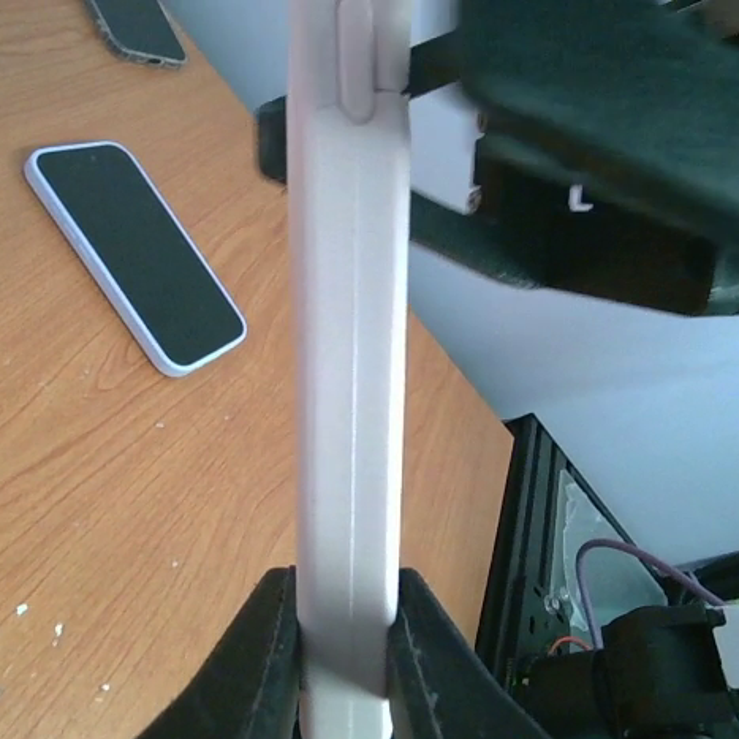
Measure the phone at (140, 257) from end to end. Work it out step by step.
Physical size: about 15.0 cm
Opposite edges: (65, 146), (211, 360)
Size in pixels = sqrt((211 - 65)^2 + (360 - 146)^2) = 259 px
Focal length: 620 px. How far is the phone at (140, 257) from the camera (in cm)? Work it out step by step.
Distance from the camera = focal length * physical size / size in pixels = 620 * 15.0 / 259 = 35.9 cm
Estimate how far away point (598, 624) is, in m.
0.585
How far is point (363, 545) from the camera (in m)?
0.071
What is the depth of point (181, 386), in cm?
36.2
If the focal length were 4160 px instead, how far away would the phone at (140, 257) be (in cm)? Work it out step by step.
Distance from the camera = focal length * physical size / size in pixels = 4160 * 15.0 / 259 = 240.9 cm
